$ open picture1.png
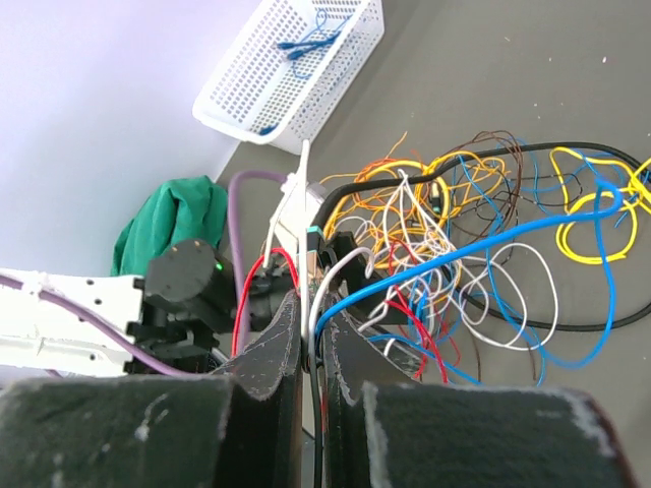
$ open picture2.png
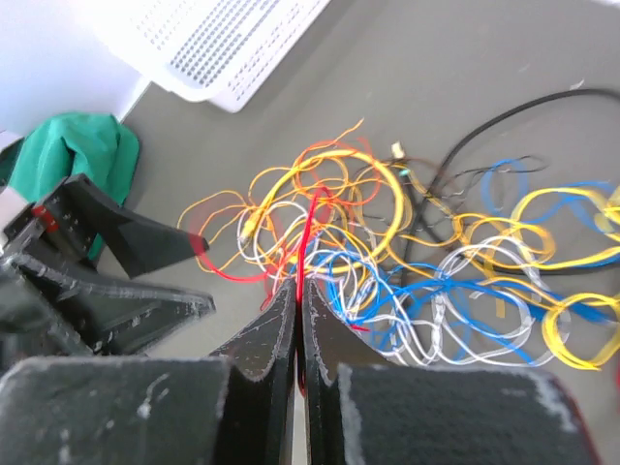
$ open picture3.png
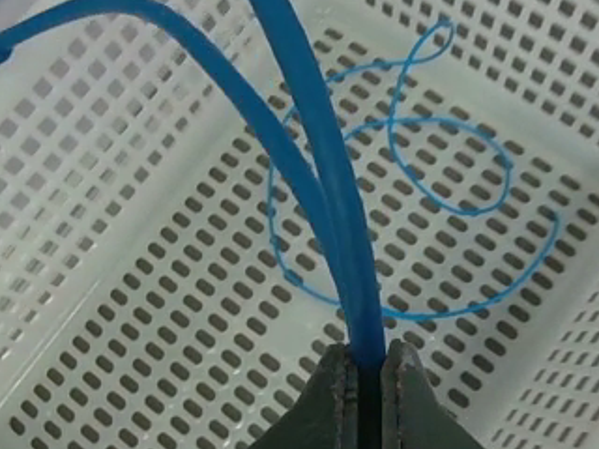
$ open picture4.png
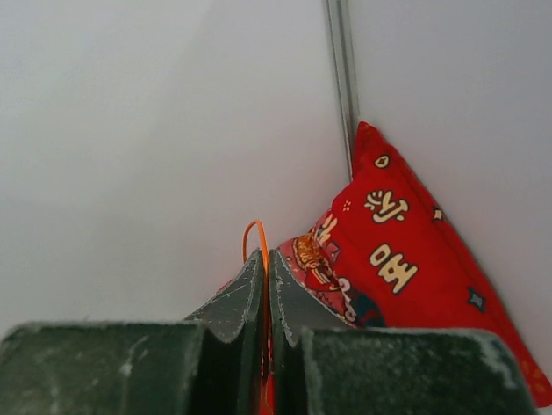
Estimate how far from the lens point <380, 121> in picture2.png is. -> 49.8cm.
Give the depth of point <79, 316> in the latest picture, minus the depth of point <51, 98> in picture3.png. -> 49.1cm.
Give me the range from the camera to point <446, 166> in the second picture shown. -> 45.7cm.
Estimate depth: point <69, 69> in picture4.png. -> 57.9cm.
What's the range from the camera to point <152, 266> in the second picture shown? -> 34.1cm.
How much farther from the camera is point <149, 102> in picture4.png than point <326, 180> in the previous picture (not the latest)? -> 51.3cm.
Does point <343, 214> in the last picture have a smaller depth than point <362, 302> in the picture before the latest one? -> No.
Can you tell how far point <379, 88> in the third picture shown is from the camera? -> 37.0cm.
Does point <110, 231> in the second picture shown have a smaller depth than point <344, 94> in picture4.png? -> Yes.
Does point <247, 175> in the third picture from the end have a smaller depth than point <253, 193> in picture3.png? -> No.
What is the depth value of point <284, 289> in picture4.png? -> 10.0cm.
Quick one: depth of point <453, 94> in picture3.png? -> 36.2cm.
